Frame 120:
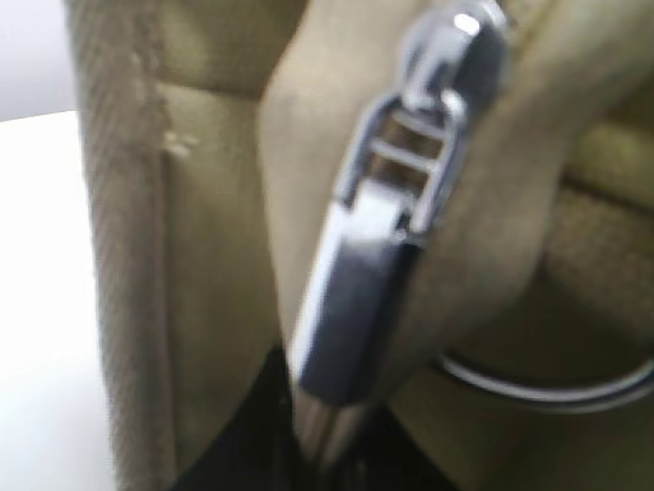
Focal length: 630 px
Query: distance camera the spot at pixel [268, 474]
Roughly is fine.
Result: Roughly 77 millimeters.
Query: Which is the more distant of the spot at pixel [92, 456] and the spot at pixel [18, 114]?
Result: The spot at pixel [18, 114] is farther.
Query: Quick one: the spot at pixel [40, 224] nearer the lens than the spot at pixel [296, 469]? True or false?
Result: False.
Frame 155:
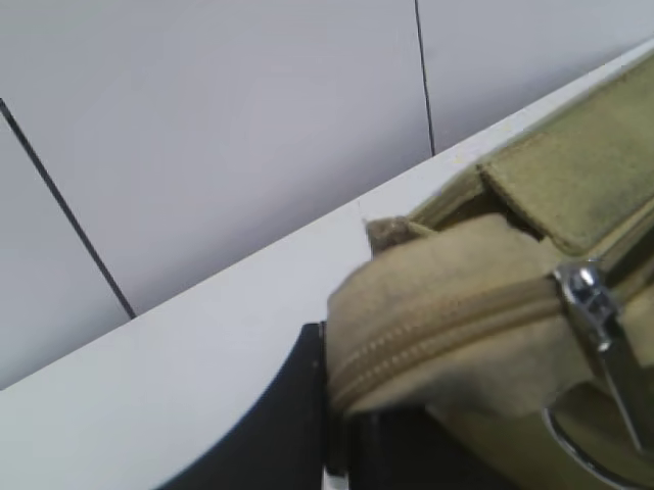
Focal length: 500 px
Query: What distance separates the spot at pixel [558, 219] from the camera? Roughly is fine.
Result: Roughly 125 millimeters from the viewpoint.
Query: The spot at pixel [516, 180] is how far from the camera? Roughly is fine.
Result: I'd say 129 millimeters.
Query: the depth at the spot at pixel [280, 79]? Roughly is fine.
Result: Its depth is about 445 millimeters.
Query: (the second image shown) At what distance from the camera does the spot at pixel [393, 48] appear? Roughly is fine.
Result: It's roughly 505 millimeters from the lens.
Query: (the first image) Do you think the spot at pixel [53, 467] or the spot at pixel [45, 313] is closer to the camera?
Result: The spot at pixel [53, 467], I think.
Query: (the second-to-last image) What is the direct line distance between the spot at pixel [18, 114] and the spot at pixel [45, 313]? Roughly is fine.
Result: My estimate is 236 millimeters.
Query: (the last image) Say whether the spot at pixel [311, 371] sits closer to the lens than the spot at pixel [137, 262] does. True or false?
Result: True.
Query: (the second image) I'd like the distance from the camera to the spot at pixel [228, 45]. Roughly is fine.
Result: It's about 407 millimeters away.
